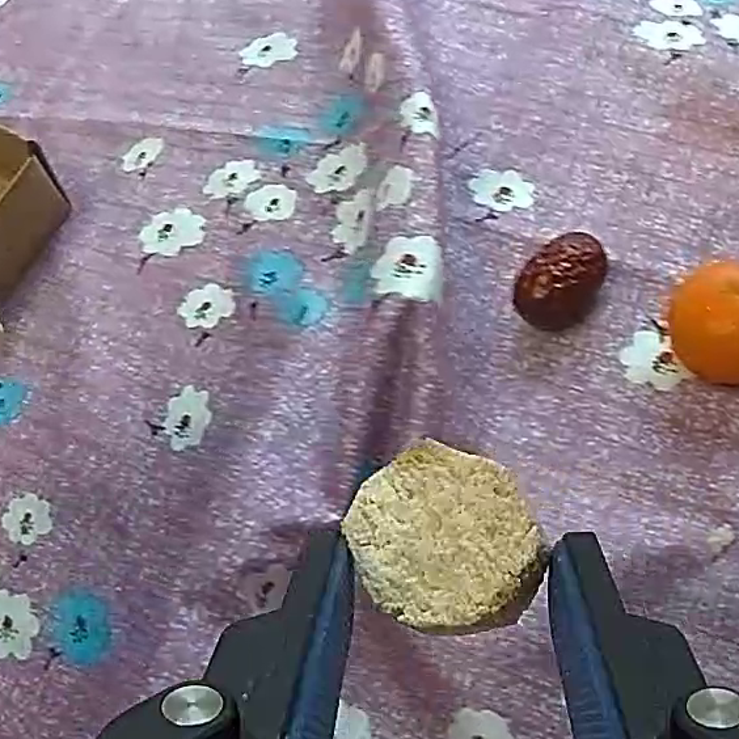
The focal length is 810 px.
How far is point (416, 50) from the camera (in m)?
0.28
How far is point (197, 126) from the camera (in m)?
0.32
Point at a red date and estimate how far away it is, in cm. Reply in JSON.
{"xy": [561, 279], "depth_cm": 22.9}
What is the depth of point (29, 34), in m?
0.38
